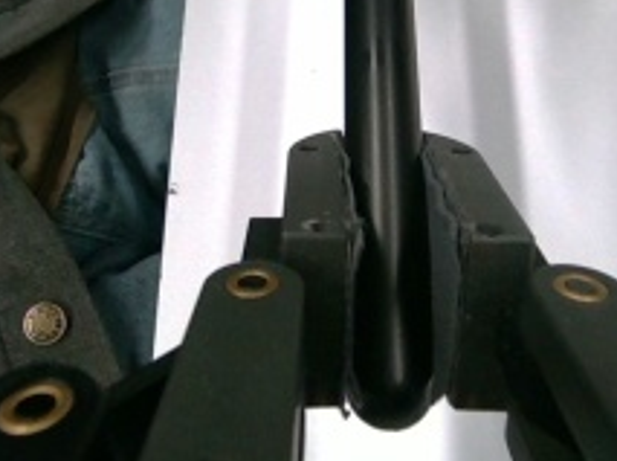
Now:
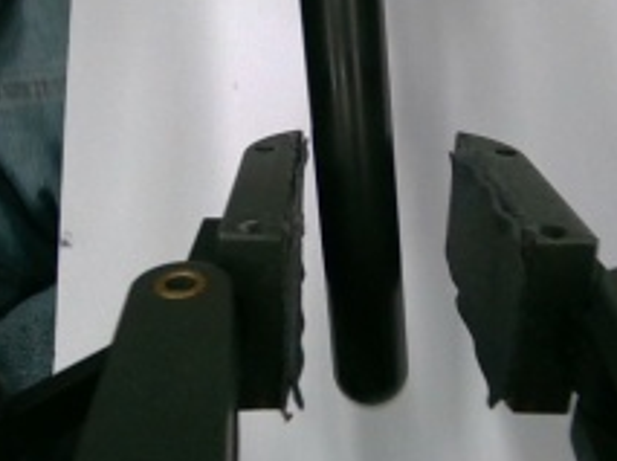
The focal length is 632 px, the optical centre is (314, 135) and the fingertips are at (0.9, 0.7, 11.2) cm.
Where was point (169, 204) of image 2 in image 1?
[256, 165]
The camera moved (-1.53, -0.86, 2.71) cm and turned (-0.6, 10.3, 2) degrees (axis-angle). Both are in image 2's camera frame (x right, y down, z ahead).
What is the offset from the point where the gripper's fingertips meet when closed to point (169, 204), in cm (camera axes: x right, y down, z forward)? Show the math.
Same point in image 1: (256, 165)
Lens distortion: small
Without the rotation = (256, 165) rotated by (0.6, -10.3, -2) degrees = (139, 163)
Disparity in y = 163 - 204 = -41 px
Pixels from centre = 163 - 135 = 28 px
Depth = (focal length × move down - pixels from centre × move ahead) / disparity = (632 × (-0.86) - 28 × 2.71) / (-41) = (-543.52 - 75.88) / (-41) = -619.4 / (-41) = 15.1 cm
Right of the camera = (x - centre x) × depth / focal length = (169 - 314) × 15.1 / 632 = -3.5 cm
Down from the camera = (y - centre y) × depth / focal length = (204 - 135) × 15.1 / 632 = 1.6 cm
Offset = (right, down, depth) - fingertips = (-3.5, 1.6, 15.1) - (0.9, 0.7, 11.2) = (-4.4, 0.9, 3.9) cm
Between the fingers? no
